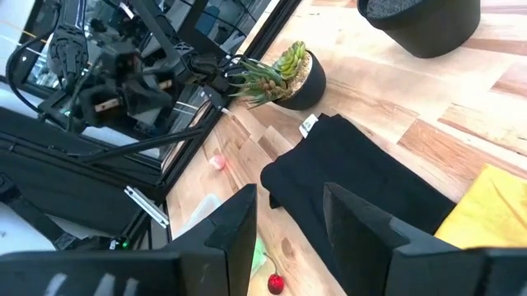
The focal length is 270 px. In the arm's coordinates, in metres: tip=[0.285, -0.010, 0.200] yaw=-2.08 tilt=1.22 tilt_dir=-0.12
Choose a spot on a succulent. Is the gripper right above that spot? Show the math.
Succulent: at (288, 62)
Where the gripper would land: (465, 282)
Offset right in the image: about -0.092 m
Offset up in the image: about 0.324 m
Image right, in the arm's axes = (cos(yaw), sin(yaw)) = (cos(-2.08), sin(-2.08)) = (-0.487, -0.873)
Image up, in the arm's axes = (-sin(yaw), cos(yaw)) = (0.873, -0.487)
Move = offset right * image right + offset up * image up = -0.092 * (-0.487, -0.873) + 0.324 * (0.873, -0.487) = (0.328, -0.077) m
New position = tip + move = (0.285, -0.010) + (0.328, -0.077) = (0.613, -0.087) m
Length of the move = sqrt(0.328^2 + (-0.077)^2) = 0.337 m
Lined up (within 0.02 m)? 0.337 >= 0.02, so no
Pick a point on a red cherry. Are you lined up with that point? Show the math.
Red cherry: at (275, 283)
Where the gripper would land: (465, 282)
Offset right in the image: about -0.205 m
Offset up in the image: about 0.030 m
Image right, in the arm's axes = (cos(yaw), sin(yaw)) = (cos(-2.08), sin(-2.08)) = (-0.487, -0.873)
Image up, in the arm's axes = (-sin(yaw), cos(yaw)) = (0.873, -0.487)
Move = offset right * image right + offset up * image up = -0.205 * (-0.487, -0.873) + 0.030 * (0.873, -0.487) = (0.126, 0.164) m
New position = tip + move = (0.285, -0.010) + (0.126, 0.164) = (0.411, 0.154) m
Length of the move = sqrt(0.126^2 + 0.164^2) = 0.207 m
Lined up (within 0.02 m)? 0.207 >= 0.02, so no
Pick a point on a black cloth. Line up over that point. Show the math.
Black cloth: at (335, 156)
Where the gripper would land: (465, 282)
Offset right in the image: about -0.084 m
Offset up in the image: about 0.169 m
Image right, in the arm's axes = (cos(yaw), sin(yaw)) = (cos(-2.08), sin(-2.08)) = (-0.487, -0.873)
Image up, in the arm's axes = (-sin(yaw), cos(yaw)) = (0.873, -0.487)
Move = offset right * image right + offset up * image up = -0.084 * (-0.487, -0.873) + 0.169 * (0.873, -0.487) = (0.188, -0.009) m
New position = tip + move = (0.285, -0.010) + (0.188, -0.009) = (0.473, -0.019) m
Length of the move = sqrt(0.188^2 + (-0.009)^2) = 0.188 m
Lined up to begin with (within 0.02 m)? 0.188 >= 0.02, so no
